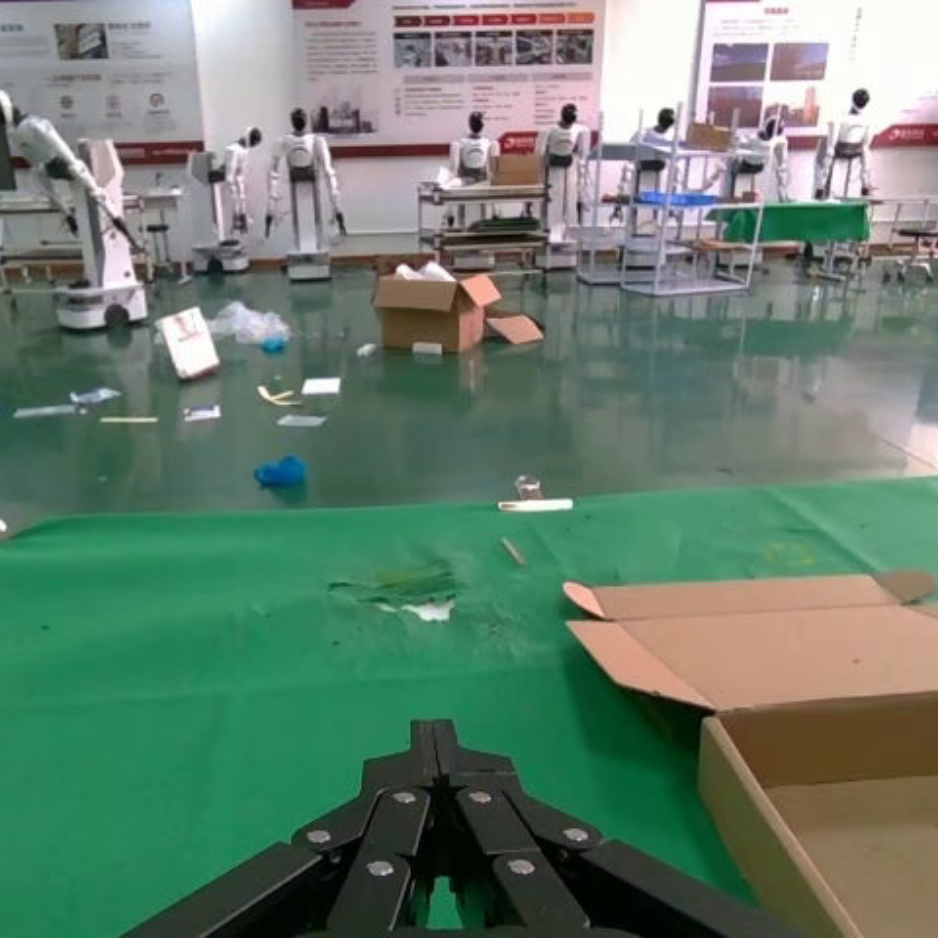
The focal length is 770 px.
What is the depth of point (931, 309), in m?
4.741
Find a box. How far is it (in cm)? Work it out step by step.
Pixel: (421, 311)
Endpoints: (382, 313), (483, 313)
Size in the image = 483 − 382 = 101 px
Physical size ≈ 54.7 cm
Distance = focal length × physical size ÷ size in the image = 770 × 54.7 ÷ 101 = 417.0 cm
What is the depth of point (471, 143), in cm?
525.1
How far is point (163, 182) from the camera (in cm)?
548.4
